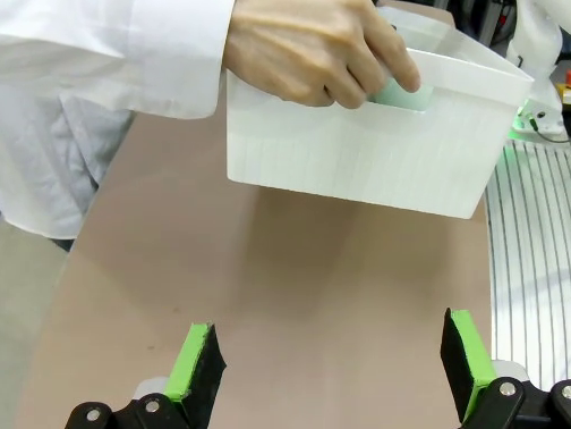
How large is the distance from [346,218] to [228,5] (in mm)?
390

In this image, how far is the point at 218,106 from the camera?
2.300 ft

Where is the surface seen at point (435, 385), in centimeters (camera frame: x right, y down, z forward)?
(18.2, 20.8, 44.9)

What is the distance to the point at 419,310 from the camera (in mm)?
503

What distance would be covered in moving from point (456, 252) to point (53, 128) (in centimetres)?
62.3

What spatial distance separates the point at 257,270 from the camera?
0.536 m

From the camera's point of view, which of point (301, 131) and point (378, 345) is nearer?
point (301, 131)

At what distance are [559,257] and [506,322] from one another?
197mm

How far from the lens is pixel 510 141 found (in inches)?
33.20

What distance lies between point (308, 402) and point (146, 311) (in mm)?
234

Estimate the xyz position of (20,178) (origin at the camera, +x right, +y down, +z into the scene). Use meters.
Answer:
(-0.417, -0.054, 0.554)

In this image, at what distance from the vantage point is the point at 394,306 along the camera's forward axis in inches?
19.90

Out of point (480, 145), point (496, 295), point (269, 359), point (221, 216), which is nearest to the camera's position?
point (480, 145)

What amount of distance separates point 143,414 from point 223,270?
0.450 metres

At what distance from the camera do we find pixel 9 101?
0.460 m

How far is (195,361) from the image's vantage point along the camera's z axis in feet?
0.371

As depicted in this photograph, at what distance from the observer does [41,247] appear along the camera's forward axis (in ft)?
5.060

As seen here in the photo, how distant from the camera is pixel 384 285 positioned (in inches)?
20.57

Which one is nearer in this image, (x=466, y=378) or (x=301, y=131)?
(x=466, y=378)

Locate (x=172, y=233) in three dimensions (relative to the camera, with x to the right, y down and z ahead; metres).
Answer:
(-0.160, 0.027, 0.567)

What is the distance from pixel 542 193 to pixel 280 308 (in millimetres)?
635

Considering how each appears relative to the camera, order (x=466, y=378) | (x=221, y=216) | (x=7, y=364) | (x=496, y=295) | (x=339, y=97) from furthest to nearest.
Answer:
(x=7, y=364), (x=496, y=295), (x=221, y=216), (x=339, y=97), (x=466, y=378)

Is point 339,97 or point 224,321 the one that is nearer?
point 339,97
